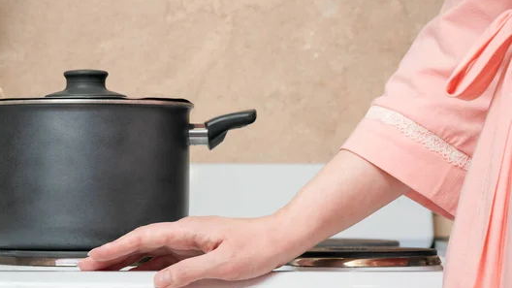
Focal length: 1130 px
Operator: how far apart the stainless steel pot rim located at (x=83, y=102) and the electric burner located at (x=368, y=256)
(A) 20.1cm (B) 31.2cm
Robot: B
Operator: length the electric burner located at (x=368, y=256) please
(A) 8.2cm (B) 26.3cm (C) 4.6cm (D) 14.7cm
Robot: D
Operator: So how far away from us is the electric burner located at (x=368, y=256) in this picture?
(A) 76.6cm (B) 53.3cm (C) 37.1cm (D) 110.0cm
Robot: D
